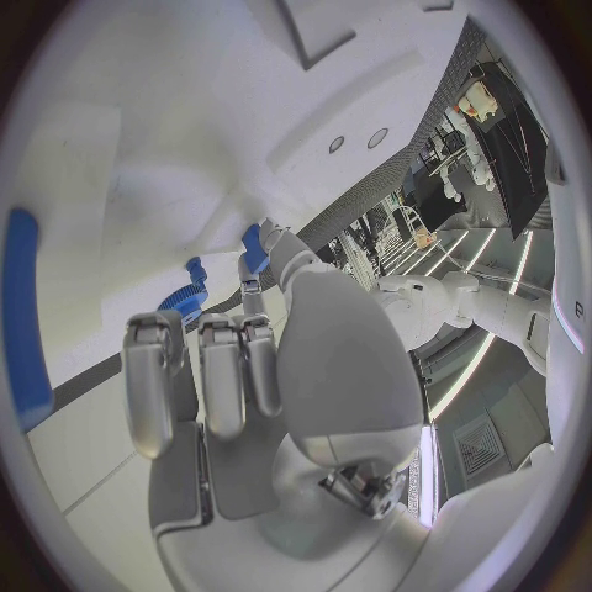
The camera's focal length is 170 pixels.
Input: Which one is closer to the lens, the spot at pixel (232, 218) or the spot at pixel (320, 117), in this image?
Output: spot at pixel (320, 117)
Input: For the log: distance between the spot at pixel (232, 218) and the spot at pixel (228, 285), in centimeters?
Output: 14.4
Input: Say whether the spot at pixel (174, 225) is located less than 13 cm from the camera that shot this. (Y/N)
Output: Y
